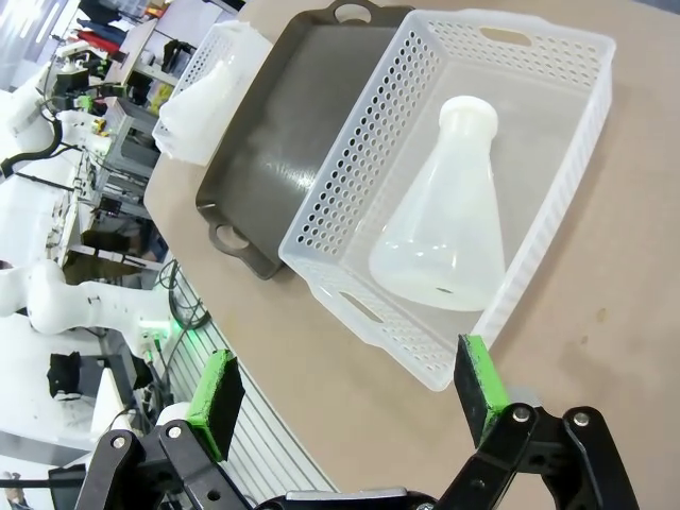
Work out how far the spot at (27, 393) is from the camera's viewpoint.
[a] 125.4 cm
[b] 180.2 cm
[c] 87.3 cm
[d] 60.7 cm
[b] 180.2 cm
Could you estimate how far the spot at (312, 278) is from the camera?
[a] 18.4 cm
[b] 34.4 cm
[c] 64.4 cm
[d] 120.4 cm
[b] 34.4 cm
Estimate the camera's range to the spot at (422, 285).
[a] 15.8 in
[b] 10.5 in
[b] 10.5 in
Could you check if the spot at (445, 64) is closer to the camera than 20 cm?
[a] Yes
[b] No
[b] No
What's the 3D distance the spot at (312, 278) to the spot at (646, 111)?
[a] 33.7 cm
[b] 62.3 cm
[a] 33.7 cm
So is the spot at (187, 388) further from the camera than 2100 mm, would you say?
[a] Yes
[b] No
[b] No
